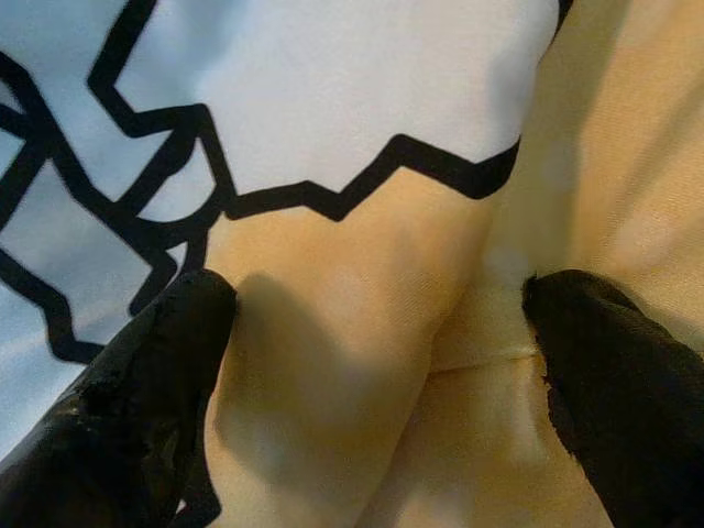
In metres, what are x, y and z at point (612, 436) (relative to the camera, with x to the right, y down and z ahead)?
(0.042, 0.028, 0.071)

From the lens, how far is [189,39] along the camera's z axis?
0.116m

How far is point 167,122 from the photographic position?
0.391 ft

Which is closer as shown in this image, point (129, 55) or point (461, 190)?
point (461, 190)

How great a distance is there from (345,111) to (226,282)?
0.046 m

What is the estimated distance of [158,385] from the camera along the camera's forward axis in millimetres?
66

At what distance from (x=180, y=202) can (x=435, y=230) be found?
7.1 centimetres

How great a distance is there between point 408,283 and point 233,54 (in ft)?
0.242

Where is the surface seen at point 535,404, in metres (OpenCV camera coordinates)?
(0.041, 0.032, 0.099)

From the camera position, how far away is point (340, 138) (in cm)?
9.5

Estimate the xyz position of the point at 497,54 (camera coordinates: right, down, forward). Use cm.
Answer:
(2.7, -3.8, 8.1)

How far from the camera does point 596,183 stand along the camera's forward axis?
0.308 ft

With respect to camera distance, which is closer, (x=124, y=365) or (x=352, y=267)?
(x=124, y=365)

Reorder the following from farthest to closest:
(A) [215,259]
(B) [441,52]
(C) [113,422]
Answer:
(A) [215,259] → (B) [441,52] → (C) [113,422]

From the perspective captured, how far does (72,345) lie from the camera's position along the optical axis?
11.7cm

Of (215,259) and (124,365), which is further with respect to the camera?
(215,259)

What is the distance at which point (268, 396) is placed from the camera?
9.6 cm

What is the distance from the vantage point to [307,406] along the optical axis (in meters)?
0.094

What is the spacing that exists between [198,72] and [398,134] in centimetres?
6.2

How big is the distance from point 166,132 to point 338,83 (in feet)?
0.175

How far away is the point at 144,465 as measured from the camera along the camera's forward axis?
0.197 ft

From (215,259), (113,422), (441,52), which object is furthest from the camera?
(215,259)
